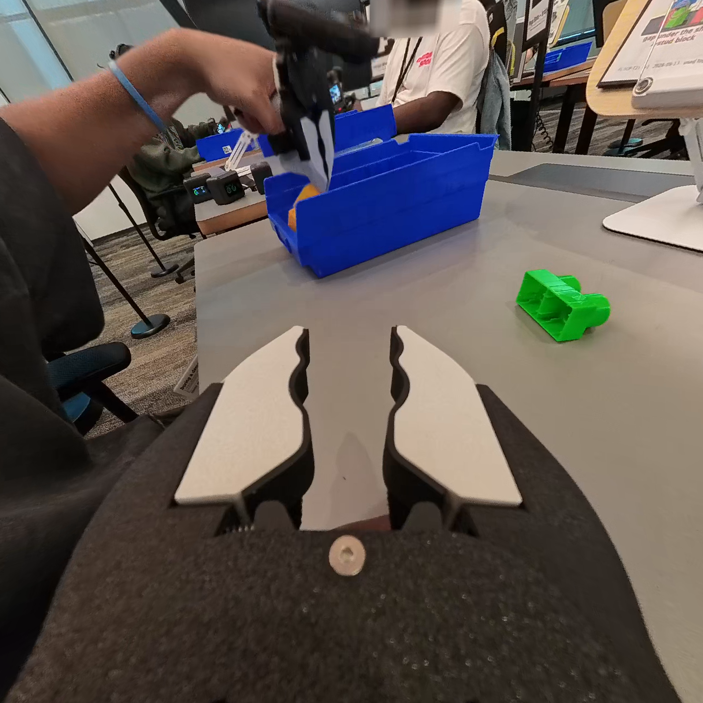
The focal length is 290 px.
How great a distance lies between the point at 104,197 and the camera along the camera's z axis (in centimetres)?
388.2

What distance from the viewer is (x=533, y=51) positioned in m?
1.961

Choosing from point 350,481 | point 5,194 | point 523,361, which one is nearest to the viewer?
point 350,481

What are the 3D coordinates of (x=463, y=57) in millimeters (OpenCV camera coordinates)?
(373, -977, 981)

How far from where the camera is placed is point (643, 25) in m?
0.271

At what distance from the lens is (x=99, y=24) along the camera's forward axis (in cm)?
325.7

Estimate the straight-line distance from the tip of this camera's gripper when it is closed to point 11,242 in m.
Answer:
0.327

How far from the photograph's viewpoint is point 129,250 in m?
3.542

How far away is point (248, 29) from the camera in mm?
2791

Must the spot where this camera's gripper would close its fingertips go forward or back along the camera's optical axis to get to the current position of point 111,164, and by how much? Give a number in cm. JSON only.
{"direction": "forward", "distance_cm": 18.5}

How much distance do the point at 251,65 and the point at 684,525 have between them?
1.677ft

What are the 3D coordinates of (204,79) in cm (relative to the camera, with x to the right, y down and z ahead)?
(-15.9, -29.4, 31.9)

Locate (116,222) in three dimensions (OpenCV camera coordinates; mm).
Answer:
(-3258, -1793, 4085)

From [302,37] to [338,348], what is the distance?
0.309m

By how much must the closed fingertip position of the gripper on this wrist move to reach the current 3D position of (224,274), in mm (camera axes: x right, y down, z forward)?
(-206, -116, 339)

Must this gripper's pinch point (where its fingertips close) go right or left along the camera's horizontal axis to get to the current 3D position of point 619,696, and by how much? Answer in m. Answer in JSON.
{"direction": "right", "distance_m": 0.034}

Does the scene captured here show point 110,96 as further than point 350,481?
Yes

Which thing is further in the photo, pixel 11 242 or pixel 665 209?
pixel 665 209

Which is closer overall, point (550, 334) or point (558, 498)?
point (558, 498)

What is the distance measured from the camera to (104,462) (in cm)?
27.3

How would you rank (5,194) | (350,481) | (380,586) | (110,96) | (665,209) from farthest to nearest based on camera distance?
1. (665,209)
2. (110,96)
3. (5,194)
4. (350,481)
5. (380,586)

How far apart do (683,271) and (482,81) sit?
1251mm

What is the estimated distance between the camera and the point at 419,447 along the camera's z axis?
0.238ft

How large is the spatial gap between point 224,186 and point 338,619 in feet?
2.866

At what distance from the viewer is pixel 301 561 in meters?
0.049

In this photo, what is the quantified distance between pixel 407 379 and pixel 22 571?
0.826 ft

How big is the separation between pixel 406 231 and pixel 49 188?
0.390m
